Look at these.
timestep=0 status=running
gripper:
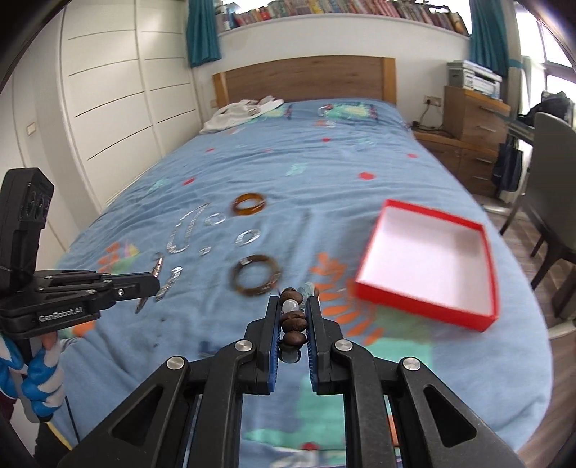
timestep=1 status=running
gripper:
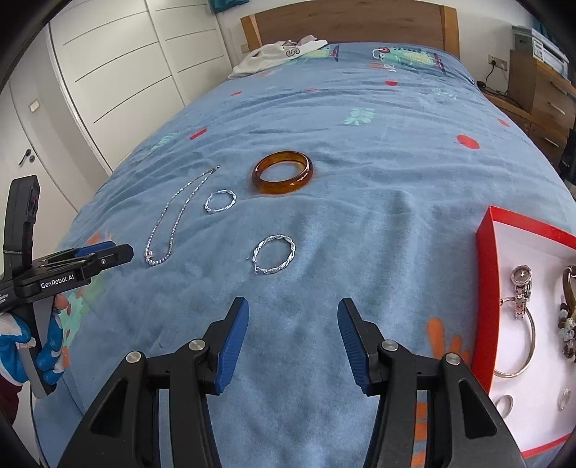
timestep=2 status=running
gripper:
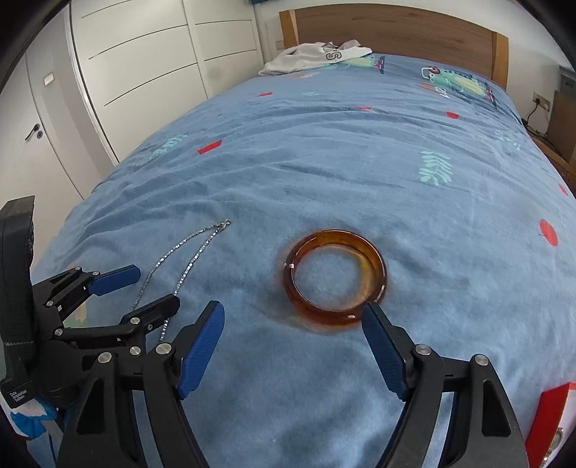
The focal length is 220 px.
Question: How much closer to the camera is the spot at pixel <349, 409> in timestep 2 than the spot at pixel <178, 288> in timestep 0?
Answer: 0.238 meters

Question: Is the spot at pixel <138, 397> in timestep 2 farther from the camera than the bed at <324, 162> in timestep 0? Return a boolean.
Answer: false

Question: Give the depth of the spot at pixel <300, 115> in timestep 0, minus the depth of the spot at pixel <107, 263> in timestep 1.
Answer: 1.117 meters

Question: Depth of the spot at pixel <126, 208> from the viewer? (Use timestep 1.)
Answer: 0.321 meters

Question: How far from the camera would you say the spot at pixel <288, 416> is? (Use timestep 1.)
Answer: 0.115 meters

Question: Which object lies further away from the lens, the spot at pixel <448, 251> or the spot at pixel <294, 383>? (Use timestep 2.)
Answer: the spot at pixel <448, 251>

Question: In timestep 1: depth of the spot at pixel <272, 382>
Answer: 0.131 meters

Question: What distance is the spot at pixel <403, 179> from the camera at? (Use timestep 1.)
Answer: 0.218 meters

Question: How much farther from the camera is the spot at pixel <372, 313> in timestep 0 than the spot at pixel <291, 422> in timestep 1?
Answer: 0.155 meters

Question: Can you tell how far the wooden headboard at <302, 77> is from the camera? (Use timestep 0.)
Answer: 1.429 meters

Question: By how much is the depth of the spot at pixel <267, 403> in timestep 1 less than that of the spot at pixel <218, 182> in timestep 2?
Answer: 0.131 meters

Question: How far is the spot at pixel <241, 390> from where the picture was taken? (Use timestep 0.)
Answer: 0.065 meters

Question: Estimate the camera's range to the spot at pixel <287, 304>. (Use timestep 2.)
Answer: 0.153 meters

